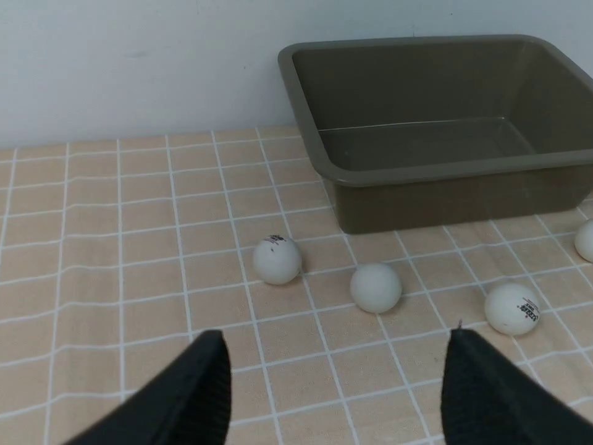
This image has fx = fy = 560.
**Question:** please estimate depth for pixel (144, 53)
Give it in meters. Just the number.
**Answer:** 0.551

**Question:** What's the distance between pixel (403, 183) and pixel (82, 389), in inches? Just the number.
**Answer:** 10.9

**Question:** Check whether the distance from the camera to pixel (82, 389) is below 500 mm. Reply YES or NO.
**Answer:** YES

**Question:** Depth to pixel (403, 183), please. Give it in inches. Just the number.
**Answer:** 17.4

